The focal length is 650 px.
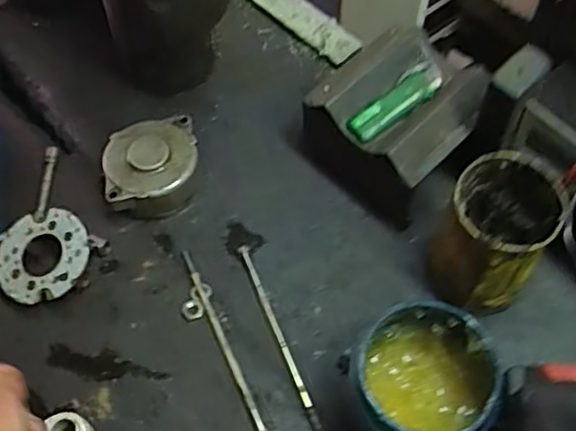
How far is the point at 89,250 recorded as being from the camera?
51.3 centimetres

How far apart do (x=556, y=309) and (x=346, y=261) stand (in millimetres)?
170

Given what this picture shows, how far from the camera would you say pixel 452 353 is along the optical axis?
439mm

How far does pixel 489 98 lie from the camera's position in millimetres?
469

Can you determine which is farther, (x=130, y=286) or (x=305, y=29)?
(x=305, y=29)

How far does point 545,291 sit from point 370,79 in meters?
0.218

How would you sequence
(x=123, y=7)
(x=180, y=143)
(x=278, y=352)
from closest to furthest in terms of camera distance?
(x=123, y=7) → (x=278, y=352) → (x=180, y=143)

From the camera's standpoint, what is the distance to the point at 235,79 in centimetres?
64.3

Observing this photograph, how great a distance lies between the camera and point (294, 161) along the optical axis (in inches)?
23.24

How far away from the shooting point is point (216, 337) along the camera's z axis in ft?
1.647

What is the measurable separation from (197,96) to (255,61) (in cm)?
7.2

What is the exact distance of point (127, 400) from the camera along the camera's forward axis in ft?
1.583

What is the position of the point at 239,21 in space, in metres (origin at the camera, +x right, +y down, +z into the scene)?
(-0.051, -0.204, 0.682)

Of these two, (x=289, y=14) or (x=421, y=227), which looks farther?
(x=289, y=14)

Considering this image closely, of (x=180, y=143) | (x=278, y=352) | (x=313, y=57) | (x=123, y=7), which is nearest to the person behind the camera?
(x=123, y=7)

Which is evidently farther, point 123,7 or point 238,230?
point 238,230

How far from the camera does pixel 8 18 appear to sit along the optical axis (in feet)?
2.274

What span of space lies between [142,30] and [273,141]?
0.586 feet

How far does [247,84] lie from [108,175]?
0.570ft

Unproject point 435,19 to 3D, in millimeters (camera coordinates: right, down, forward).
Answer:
(246, -328, 1070)

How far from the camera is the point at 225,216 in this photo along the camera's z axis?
55.4cm

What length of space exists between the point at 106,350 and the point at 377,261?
224 mm

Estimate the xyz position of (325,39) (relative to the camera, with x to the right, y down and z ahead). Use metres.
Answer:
(0.037, -0.175, 0.642)
